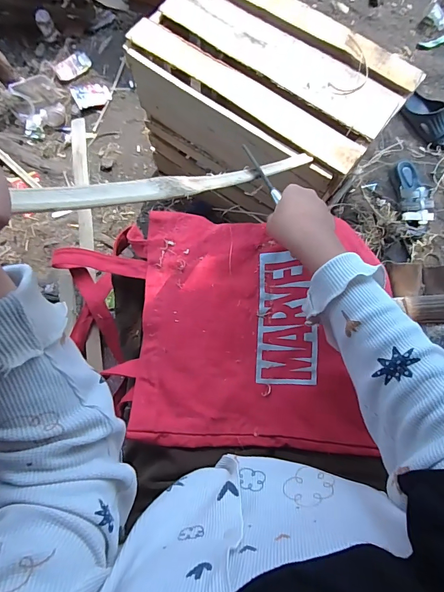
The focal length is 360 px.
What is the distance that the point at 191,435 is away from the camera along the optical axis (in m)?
0.41

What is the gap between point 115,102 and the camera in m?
1.19

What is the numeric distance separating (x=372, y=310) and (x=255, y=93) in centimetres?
55.2

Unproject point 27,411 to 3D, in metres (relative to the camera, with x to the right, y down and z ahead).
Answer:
(-0.139, 0.084, 0.270)

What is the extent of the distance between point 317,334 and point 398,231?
0.73 meters

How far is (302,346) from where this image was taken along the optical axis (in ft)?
1.49

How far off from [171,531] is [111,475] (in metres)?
0.07

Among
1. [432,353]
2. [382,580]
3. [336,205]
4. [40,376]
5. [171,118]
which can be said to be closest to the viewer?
[382,580]

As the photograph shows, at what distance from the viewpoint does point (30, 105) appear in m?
1.16

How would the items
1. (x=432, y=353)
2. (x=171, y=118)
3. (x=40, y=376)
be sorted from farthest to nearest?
(x=171, y=118)
(x=432, y=353)
(x=40, y=376)

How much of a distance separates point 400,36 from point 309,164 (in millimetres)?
962

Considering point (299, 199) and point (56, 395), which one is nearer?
point (56, 395)

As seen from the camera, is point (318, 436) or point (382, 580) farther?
point (318, 436)

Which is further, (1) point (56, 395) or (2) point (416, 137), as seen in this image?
(2) point (416, 137)

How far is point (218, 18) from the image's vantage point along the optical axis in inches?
28.74

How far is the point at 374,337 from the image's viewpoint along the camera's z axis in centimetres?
32.2

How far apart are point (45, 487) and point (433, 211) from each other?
3.758 ft

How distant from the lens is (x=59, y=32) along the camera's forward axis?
1238mm

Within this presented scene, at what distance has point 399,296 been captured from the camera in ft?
1.81

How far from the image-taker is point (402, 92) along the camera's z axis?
68.7cm

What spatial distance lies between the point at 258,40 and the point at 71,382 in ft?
2.44

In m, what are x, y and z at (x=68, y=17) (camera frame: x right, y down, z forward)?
(-0.506, -0.925, 1.247)

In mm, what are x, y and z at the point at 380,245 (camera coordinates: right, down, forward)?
(463, -146, 1026)
